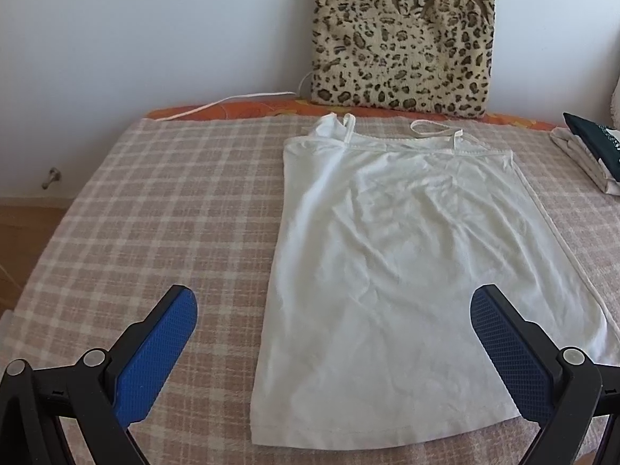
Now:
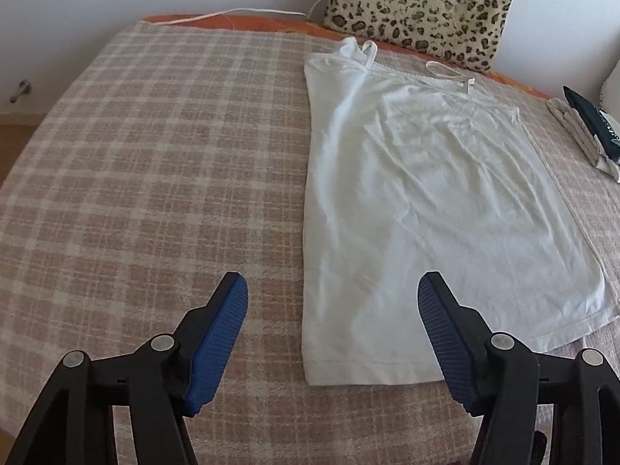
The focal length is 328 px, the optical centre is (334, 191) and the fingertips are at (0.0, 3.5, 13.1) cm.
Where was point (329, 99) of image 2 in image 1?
[300, 184]
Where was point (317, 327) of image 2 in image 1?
[262, 398]
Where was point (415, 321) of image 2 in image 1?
[358, 394]
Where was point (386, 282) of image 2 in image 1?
[331, 359]
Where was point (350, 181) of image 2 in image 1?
[311, 265]
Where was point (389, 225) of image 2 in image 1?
[343, 305]
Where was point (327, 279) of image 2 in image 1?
[276, 358]
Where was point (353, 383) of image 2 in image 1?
[292, 446]
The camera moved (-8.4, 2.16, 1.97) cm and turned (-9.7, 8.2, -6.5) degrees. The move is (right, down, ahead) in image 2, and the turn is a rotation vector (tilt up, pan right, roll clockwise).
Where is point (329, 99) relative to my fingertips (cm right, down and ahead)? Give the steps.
Same point in image 1: (300, 184)
Lens distortion: small
Without the rotation = (300, 184) rotated by (9.7, -8.2, 6.5) degrees = (255, 120)
Disparity in x = 255 - 329 = -74 px
Pixels from centre = 255 - 334 = -79 px
Depth = (focal length × move right - pixels from centre × move ahead) / disparity = (328 × (-8.4) - (-79) × 1.97) / (-74) = (-2755.2 - (-155.63)) / (-74) = -2599.57 / (-74) = 35.1 cm
Right of the camera ≈ -0.6 cm
Down from the camera ≈ -10.2 cm
Offset = (right, down, depth) - fingertips = (-0.6, -10.2, 35.1) - (0.0, 3.5, 13.1) = (-0.6, -13.7, 22.0) cm
Between the fingers? no
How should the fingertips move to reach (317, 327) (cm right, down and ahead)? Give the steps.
Same point in image 1: (262, 398)
Lens distortion: too large to triangulate
Estimated depth ≈ 19.0 cm
Right of the camera ≈ -1.1 cm
Down from the camera ≈ 8.3 cm
Offset = (right, down, depth) - fingertips = (-1.1, 8.3, 19.0) - (0.0, 3.5, 13.1) = (-1.1, 4.8, 5.9) cm
Between the fingers? no
